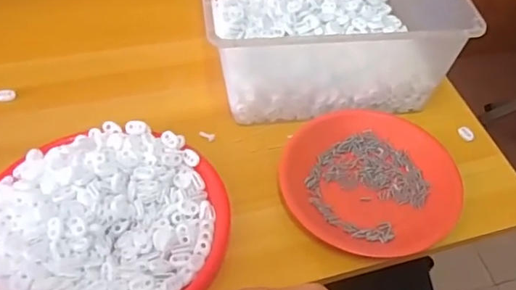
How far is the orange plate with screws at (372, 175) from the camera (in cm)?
58.0
